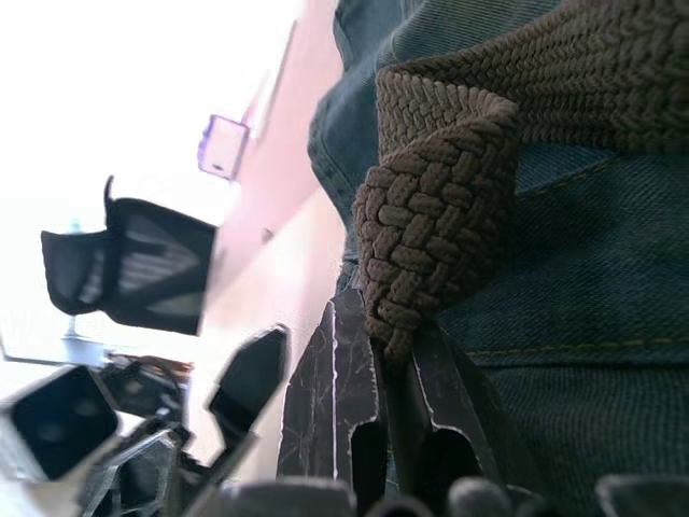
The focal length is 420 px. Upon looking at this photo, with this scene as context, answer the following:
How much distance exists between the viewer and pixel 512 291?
105 millimetres

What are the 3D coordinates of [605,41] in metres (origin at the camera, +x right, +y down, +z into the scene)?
(0.051, -0.043, 0.080)

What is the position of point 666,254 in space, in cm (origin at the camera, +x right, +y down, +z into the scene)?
(6.1, -0.1, 7.9)

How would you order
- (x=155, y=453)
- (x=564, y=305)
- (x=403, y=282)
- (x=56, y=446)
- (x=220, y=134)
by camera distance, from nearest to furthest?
(x=403, y=282)
(x=564, y=305)
(x=155, y=453)
(x=56, y=446)
(x=220, y=134)

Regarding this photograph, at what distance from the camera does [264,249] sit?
42.2 cm

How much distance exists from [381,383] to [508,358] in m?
0.052

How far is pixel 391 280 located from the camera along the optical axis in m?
0.071

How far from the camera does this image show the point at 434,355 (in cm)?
6.7

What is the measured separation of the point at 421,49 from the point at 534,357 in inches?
5.45

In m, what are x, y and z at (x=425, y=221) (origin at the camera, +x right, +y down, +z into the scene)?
(0.014, -0.007, 0.071)

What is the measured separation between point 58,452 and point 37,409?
21 millimetres

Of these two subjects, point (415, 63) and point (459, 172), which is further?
point (415, 63)

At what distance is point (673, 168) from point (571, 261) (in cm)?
2.6

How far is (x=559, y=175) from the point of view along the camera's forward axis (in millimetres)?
99

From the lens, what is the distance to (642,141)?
0.082m

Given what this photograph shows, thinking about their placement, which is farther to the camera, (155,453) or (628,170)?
(155,453)

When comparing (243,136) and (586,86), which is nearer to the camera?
(586,86)

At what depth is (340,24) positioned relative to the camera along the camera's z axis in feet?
1.069

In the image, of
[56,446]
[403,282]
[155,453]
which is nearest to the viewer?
[403,282]

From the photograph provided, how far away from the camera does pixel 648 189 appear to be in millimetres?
84

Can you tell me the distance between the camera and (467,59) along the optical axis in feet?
0.359

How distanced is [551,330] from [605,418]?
2.1cm

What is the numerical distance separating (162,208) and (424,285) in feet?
3.086
